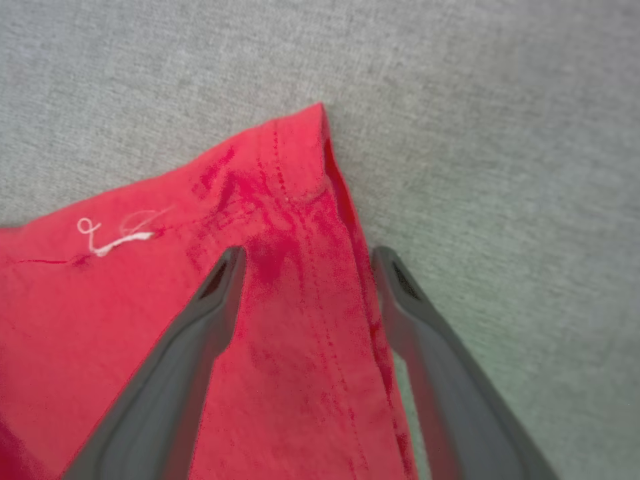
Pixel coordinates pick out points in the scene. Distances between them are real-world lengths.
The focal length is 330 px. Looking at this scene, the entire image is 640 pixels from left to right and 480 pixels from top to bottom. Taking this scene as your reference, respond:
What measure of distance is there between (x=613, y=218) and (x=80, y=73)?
7.21 inches

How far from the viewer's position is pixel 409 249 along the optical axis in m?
0.10

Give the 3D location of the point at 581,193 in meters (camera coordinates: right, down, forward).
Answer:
(0.077, -0.014, 0.097)

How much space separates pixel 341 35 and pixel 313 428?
5.09 inches

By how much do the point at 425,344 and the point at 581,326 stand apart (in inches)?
2.47

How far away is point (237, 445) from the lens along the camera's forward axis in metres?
0.12

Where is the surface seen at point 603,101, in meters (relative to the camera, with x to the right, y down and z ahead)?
(0.082, -0.040, 0.095)

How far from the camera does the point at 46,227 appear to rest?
11.1 centimetres

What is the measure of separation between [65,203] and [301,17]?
0.11 meters

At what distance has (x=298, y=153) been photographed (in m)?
0.09

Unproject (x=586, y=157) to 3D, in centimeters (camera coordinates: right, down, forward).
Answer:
(7.8, -2.4, 9.6)

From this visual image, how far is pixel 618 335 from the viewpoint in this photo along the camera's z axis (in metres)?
0.10

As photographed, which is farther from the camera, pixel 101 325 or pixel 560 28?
pixel 101 325

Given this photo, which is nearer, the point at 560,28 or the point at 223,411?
the point at 560,28

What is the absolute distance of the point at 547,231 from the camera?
0.10 m

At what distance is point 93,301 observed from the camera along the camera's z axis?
0.379 ft

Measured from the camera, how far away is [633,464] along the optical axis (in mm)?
106

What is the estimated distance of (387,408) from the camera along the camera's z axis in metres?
0.11

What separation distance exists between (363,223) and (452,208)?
27mm

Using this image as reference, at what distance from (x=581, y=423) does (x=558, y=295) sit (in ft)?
0.14
